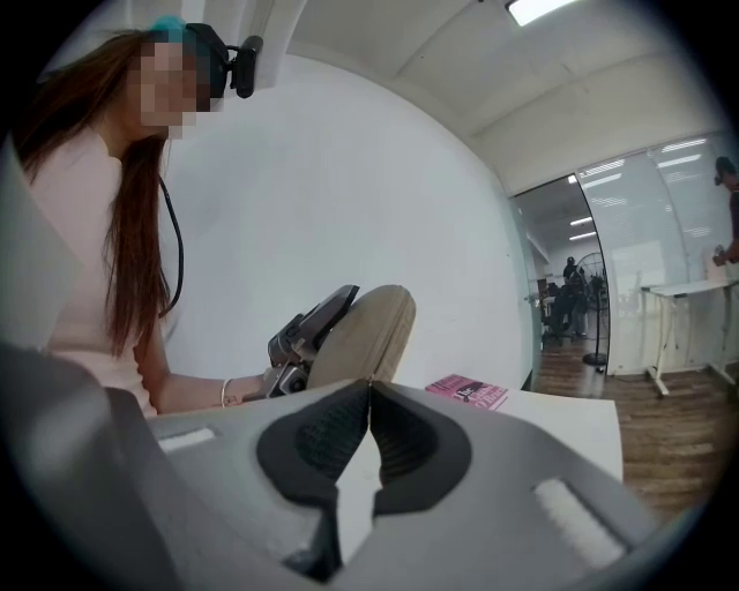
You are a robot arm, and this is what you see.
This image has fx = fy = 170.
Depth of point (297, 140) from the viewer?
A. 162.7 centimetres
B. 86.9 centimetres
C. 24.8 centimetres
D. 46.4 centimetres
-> D.
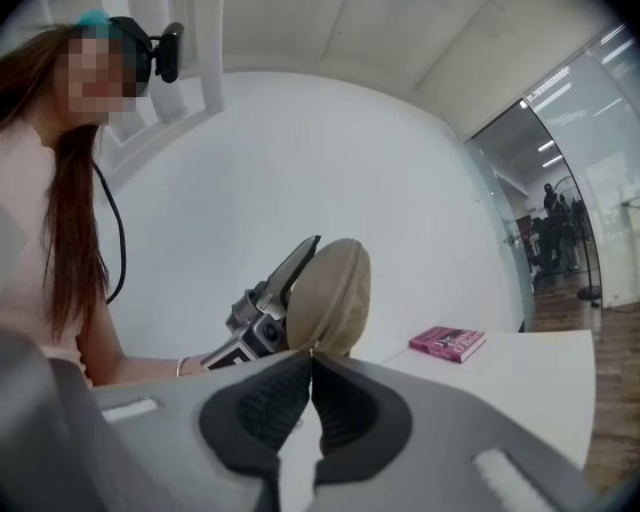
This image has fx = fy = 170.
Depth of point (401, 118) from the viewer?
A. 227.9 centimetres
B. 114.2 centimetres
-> B.
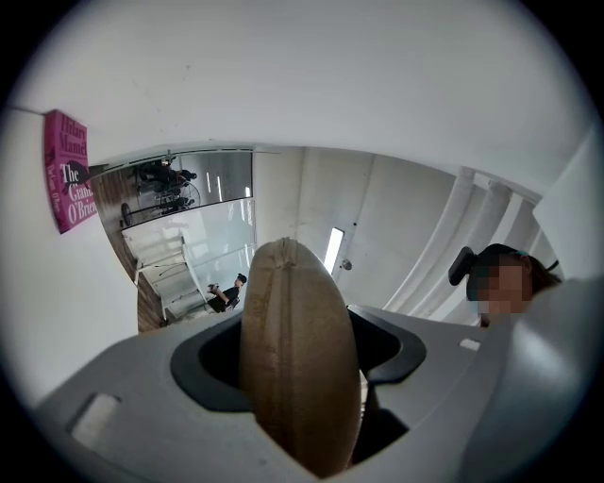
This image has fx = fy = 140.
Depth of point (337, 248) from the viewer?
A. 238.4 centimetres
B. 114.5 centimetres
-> A.
